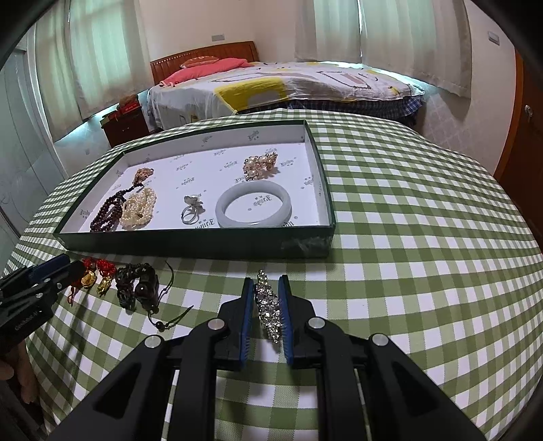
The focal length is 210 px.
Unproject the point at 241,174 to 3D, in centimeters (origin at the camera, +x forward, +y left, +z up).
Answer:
(23.6, 2.7, 6.9)

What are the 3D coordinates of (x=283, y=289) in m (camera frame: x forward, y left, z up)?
(0.103, -0.010, -0.029)

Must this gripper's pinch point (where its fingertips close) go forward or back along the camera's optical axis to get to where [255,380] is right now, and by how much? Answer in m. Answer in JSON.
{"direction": "back", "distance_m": 0.032}

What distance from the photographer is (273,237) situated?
13.2 cm

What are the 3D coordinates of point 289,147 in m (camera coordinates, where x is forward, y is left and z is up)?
(0.271, -0.035, 0.120)

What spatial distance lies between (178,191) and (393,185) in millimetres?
251

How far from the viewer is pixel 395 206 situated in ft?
0.586

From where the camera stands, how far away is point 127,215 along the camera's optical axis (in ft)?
0.647

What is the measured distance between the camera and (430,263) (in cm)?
13.0

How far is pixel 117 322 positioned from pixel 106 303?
1.05 inches

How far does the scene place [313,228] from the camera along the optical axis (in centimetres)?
12.3

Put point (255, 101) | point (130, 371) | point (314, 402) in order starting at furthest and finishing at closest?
point (255, 101) → point (314, 402) → point (130, 371)

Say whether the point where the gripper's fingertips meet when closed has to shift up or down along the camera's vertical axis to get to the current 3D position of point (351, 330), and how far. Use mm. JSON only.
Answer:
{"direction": "down", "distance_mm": 24}

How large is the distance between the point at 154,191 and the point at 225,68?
208.3 cm

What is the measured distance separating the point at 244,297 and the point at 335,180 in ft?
0.560

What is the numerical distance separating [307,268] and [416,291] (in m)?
0.087

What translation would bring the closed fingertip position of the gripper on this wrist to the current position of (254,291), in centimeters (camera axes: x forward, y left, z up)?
(-1.4, 0.7, 0.3)

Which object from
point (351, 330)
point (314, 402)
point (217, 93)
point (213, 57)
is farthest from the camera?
point (213, 57)

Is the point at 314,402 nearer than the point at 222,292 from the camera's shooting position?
Yes

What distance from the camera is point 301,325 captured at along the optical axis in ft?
0.252

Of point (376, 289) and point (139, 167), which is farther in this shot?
point (139, 167)

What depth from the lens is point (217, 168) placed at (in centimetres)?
25.3

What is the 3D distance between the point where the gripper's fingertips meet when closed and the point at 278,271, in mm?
22

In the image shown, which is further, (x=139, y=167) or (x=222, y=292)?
(x=139, y=167)

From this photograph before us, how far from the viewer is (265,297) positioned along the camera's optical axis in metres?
0.112

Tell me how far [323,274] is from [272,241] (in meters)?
0.044

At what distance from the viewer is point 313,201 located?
19.0cm
